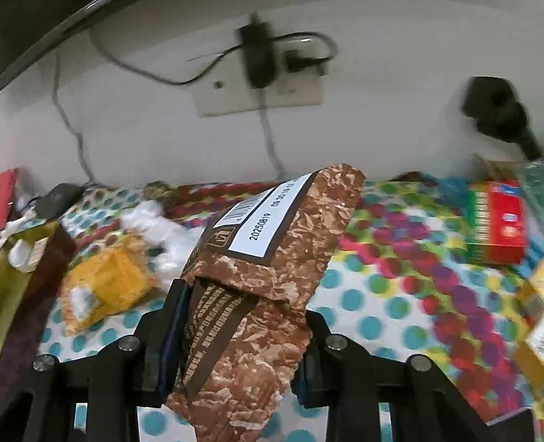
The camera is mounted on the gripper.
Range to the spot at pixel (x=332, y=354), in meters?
0.076m
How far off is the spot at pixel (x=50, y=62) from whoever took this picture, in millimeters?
350mm
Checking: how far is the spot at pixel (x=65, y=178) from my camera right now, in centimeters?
55.2cm
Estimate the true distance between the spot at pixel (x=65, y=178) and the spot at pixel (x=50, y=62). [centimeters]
29.2cm
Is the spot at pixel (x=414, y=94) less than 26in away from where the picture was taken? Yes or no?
Yes
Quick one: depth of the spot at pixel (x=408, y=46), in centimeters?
26.8cm
